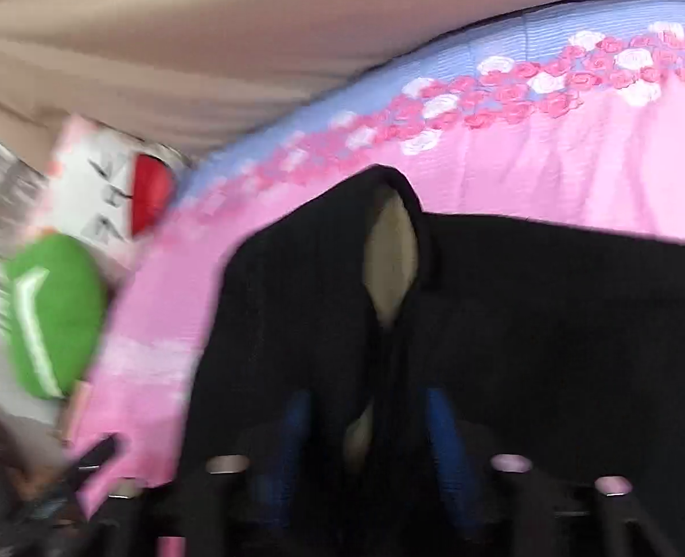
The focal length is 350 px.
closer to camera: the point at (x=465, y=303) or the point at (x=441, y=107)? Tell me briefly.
Going with the point at (x=465, y=303).

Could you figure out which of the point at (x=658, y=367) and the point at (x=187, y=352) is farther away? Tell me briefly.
That's the point at (x=187, y=352).

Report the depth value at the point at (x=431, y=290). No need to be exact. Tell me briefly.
It's roughly 17 cm from the lens.

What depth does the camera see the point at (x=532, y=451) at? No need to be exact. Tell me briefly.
I'd say 11 cm.

